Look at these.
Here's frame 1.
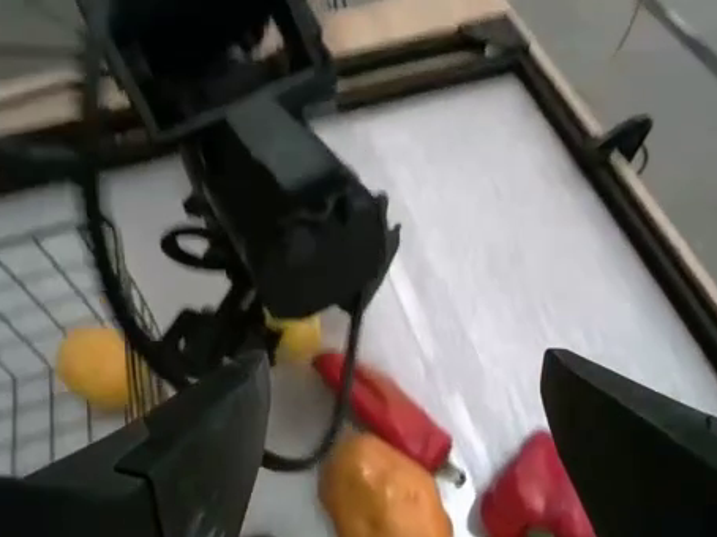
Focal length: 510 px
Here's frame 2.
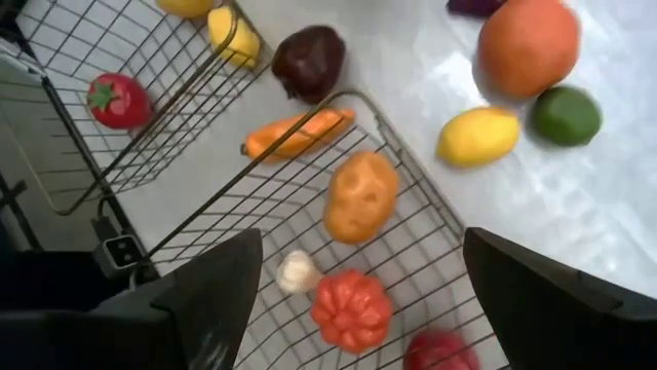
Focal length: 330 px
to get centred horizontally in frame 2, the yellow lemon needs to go left.
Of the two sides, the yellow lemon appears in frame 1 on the left.
